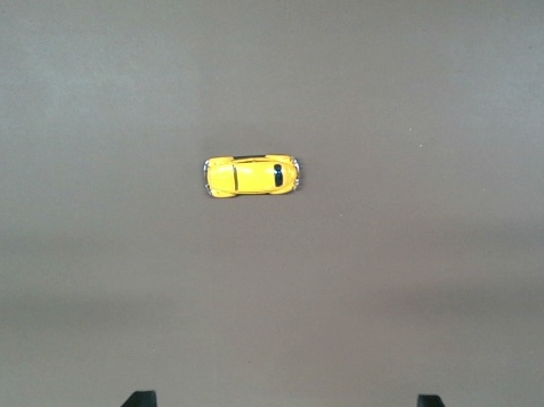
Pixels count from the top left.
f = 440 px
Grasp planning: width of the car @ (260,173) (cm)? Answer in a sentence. To grasp the car @ (260,173), the gripper must open about 4.6cm.
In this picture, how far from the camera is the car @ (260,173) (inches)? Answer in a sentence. The car @ (260,173) has a depth from the camera of 19.9in.
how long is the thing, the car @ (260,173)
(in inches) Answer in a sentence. End to end, the car @ (260,173) spans about 4.4in.
